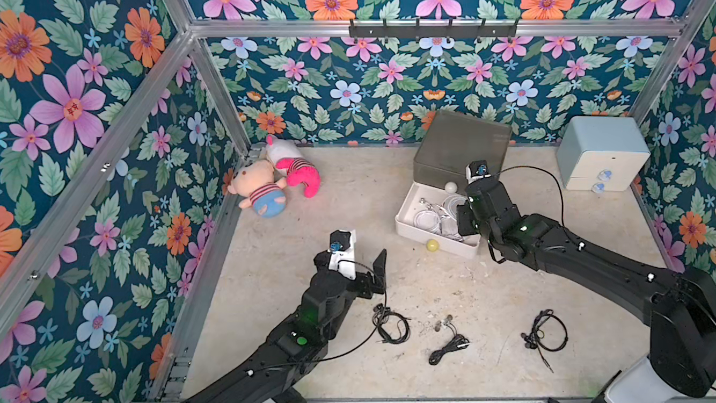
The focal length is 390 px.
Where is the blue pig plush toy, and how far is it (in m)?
(254, 179), 1.052 m
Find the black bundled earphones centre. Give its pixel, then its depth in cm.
(458, 340), 84.9 cm
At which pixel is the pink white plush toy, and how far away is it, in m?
(287, 158), 1.062 m
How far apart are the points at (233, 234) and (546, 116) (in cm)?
94.8
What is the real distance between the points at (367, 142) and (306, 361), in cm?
76.5
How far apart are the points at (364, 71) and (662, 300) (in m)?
0.856
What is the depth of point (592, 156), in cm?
101.2
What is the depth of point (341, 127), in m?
1.213
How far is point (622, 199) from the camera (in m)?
1.110
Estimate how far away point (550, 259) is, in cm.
58.0
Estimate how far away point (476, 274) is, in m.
0.959
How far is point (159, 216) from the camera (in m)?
0.888
